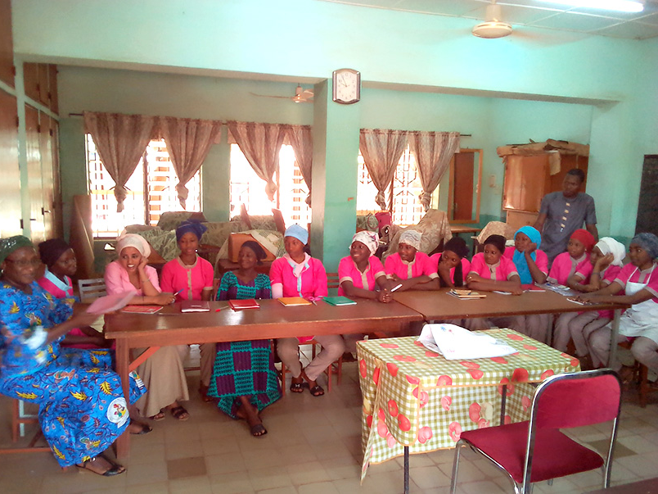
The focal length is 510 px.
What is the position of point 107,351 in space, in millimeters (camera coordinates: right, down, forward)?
(-1386, 651, 3201)

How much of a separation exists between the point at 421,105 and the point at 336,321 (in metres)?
7.47

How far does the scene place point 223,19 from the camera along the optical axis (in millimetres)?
4742

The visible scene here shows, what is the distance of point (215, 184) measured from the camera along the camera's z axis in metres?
8.89

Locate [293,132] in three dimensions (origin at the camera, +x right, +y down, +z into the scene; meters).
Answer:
(-0.63, -2.03, 9.07)

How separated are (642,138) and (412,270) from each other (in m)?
3.80

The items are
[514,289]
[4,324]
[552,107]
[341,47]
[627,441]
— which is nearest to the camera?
[4,324]

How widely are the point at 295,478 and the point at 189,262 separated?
1819 mm

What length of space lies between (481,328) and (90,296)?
10.1ft

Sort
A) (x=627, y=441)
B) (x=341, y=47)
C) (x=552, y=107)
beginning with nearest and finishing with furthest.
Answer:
1. (x=627, y=441)
2. (x=341, y=47)
3. (x=552, y=107)

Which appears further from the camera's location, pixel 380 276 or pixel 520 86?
pixel 520 86

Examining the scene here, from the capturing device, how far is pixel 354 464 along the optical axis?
2.98 metres

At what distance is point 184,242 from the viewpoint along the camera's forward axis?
3828 millimetres

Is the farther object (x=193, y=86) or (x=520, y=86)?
(x=193, y=86)

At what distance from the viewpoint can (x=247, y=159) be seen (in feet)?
29.0

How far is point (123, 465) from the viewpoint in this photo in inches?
113

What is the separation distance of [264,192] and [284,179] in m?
0.44

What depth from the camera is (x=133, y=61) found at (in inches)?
180

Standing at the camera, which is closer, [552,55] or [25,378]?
[25,378]

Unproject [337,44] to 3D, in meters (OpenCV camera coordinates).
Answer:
(0.09, -2.01, 5.10)

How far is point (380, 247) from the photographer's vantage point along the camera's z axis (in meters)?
8.18

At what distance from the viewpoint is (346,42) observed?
16.8 ft

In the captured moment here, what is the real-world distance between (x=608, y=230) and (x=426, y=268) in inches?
130
